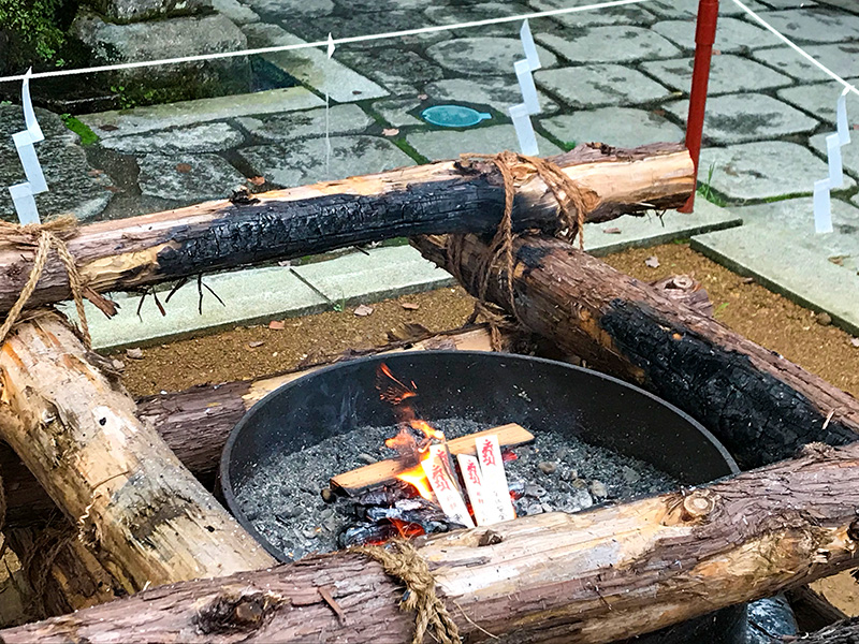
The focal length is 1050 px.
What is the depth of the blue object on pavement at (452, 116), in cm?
580.9
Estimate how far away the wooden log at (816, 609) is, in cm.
263.3
